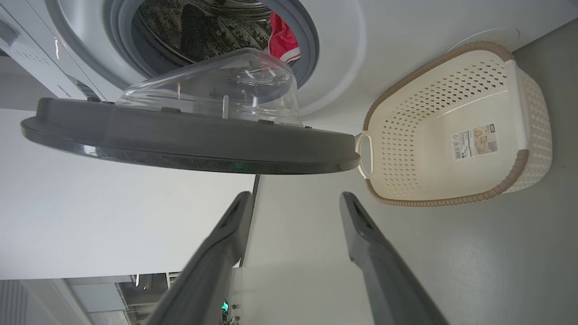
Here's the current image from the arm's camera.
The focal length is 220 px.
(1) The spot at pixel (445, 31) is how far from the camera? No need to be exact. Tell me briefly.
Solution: About 29 centimetres from the camera.
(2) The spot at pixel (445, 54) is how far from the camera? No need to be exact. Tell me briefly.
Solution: About 33 centimetres from the camera.
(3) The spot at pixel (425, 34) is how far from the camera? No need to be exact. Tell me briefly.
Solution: About 30 centimetres from the camera.
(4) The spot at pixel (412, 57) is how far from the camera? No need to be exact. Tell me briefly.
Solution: About 34 centimetres from the camera.
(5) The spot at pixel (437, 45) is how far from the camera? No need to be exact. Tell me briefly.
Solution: About 32 centimetres from the camera.
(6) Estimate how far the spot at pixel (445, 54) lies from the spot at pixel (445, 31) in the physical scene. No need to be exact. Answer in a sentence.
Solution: The distance is about 5 centimetres.
